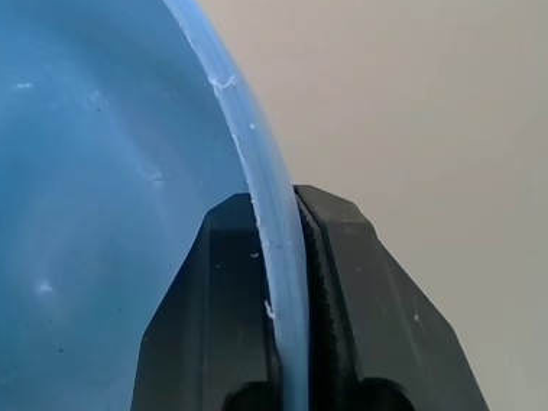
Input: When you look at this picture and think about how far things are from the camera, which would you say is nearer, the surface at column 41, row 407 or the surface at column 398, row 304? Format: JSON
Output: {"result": "surface at column 398, row 304"}
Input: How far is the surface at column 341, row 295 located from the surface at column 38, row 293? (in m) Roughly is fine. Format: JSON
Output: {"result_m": 0.09}
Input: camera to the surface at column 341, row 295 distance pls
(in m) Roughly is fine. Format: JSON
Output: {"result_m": 0.06}
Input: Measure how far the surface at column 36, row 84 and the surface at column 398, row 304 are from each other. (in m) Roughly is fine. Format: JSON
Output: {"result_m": 0.09}
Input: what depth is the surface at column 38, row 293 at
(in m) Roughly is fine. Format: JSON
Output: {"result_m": 0.13}
